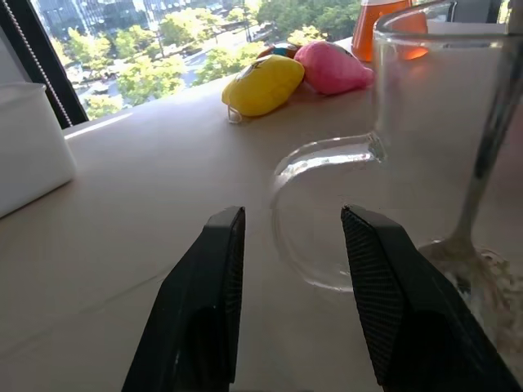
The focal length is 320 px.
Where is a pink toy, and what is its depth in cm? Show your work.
Location: (333, 71)
Edge pixels: (301, 48), (354, 88)
Apparent span = √((354 - 301)² + (88 - 48)²) = 66 px
Physical span ≈ 7.9 cm
Depth = focal length × physical span / apparent span = 320 × 7.9 / 66 = 38.3 cm
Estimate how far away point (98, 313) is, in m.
0.165
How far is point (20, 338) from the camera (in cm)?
16.0
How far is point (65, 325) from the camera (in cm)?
16.2
